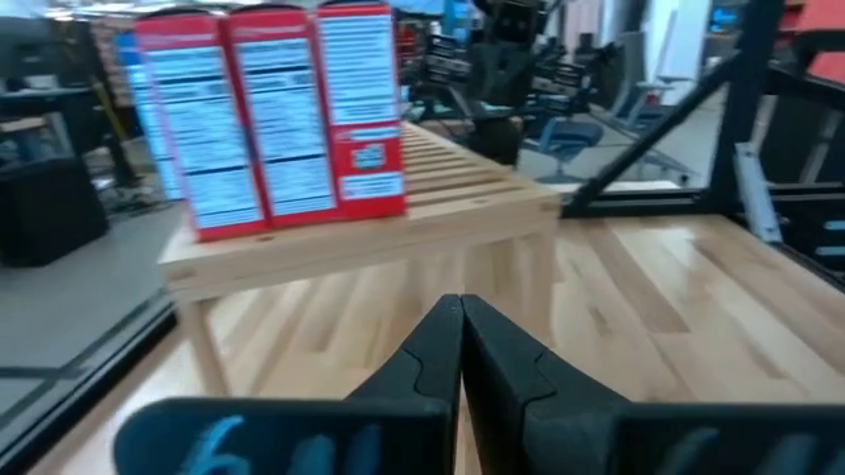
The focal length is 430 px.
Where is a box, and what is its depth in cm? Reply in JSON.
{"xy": [359, 78], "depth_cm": 23.6}
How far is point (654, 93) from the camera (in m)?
3.24
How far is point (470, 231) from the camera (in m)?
0.29
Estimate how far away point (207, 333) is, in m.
0.27
